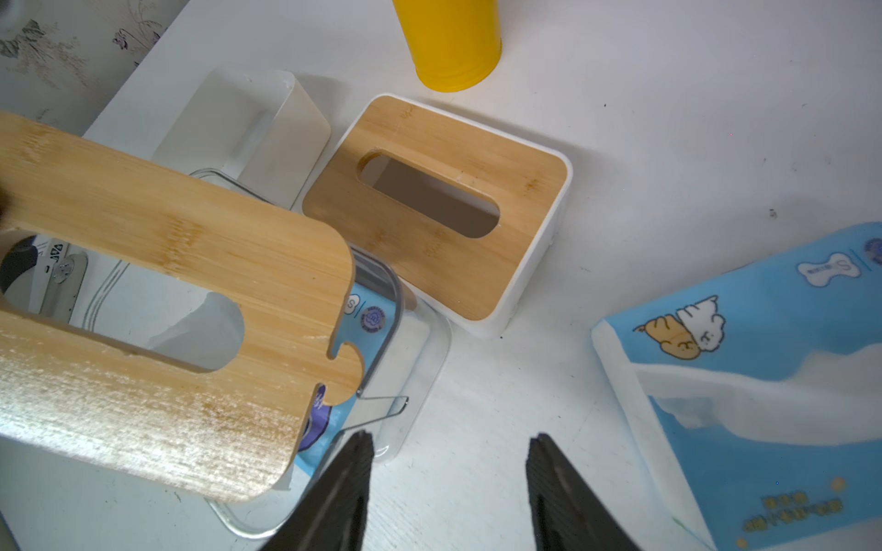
Input: If the blue tissue paper pack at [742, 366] were moved slightly leftward in the frame, would it get farther from the wooden lid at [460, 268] in the image?
Output: No
Input: Plotting raw top-origin pixel (x, y) centers on a standard y-up chart, which point sits nearer the chart's top, the blue tissue paper pack or the wooden lid?
Output: The blue tissue paper pack
Input: If the wooden lid were pushed straight away from the blue tissue paper pack, which way would it move from the camera's view, left or right?
Output: Left
